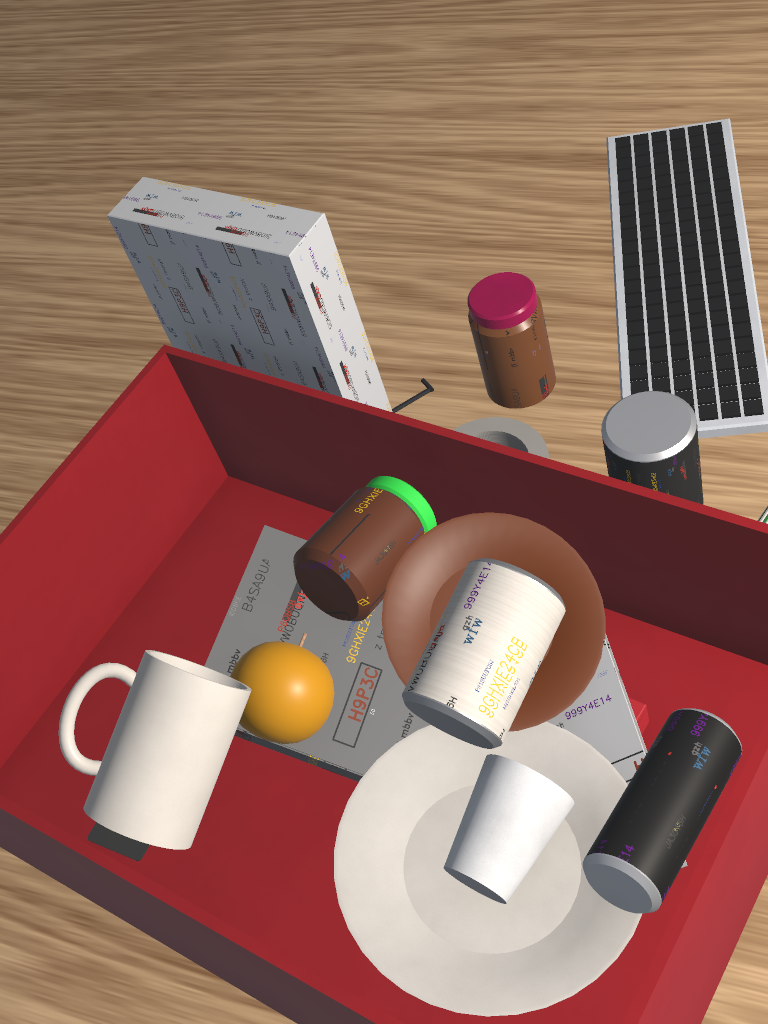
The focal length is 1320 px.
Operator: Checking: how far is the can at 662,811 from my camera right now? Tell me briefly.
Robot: 0.818 meters from the camera.
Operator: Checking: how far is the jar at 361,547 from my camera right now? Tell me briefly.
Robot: 0.959 meters from the camera.
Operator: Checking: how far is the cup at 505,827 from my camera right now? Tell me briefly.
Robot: 0.842 meters from the camera.
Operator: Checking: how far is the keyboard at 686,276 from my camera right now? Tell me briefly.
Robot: 1.258 meters from the camera.
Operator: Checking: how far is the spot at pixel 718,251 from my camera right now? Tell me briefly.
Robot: 1.269 meters from the camera.
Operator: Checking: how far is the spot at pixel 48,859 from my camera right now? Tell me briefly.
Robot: 0.956 meters from the camera.
